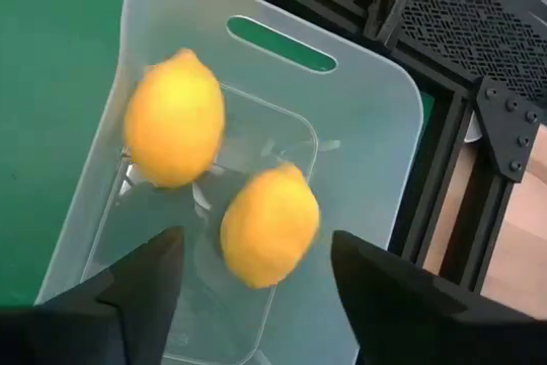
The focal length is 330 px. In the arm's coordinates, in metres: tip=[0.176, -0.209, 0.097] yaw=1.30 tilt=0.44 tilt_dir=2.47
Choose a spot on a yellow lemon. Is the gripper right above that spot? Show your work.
Yellow lemon: pixel (173, 126)
Where the gripper would land: (233, 227)
Error right in the picture ≈ -0.029 m
Error up in the picture ≈ 0.046 m
Picture right, in the arm's axes = (cos(yaw), sin(yaw)) = (cos(1.30), sin(1.30)) = (0.267, 0.964)
Picture up, in the arm's axes = (-sin(yaw), cos(yaw)) = (-0.964, 0.267)
Move = error right * picture right + error up * picture up = -0.029 * (0.267, 0.964) + 0.046 * (-0.964, 0.267) = (-0.052, -0.016) m
New position = tip + move = (0.176, -0.209) + (-0.052, -0.016) = (0.124, -0.225) m
Distance to move = sqrt((-0.052)^2 + (-0.016)^2) = 0.054 m
Lined up (within 0.02 m)? 0.054 >= 0.02, so no
